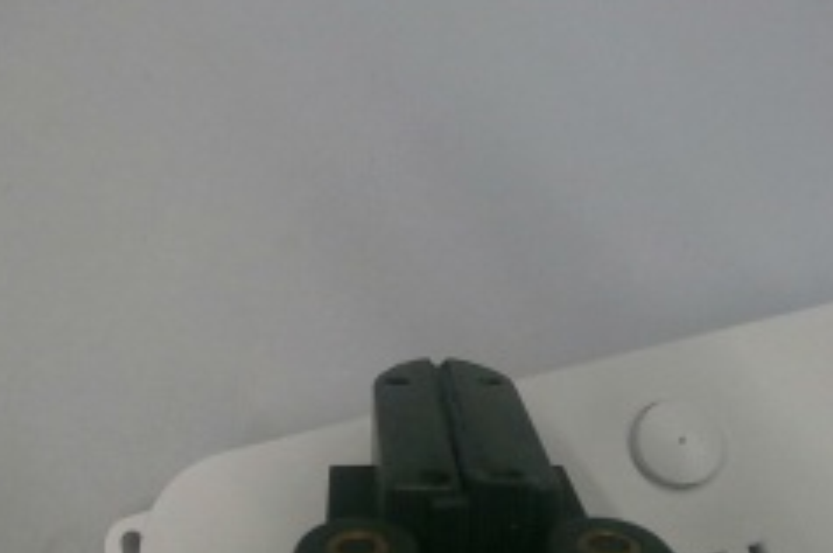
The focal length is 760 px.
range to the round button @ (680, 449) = 123 millimeters
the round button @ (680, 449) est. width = 15 millimeters
